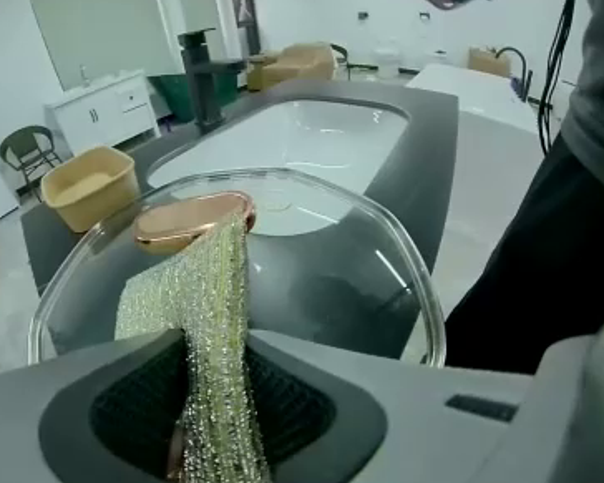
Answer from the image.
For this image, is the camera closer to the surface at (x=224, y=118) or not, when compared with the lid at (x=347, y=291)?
nope
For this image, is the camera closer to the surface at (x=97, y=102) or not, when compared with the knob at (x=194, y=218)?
nope
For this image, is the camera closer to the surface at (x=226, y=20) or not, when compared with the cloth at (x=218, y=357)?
nope
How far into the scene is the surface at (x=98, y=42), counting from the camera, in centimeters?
160 centimeters
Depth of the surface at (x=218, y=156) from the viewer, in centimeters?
42 centimeters
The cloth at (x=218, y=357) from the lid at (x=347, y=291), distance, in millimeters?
125 millimeters
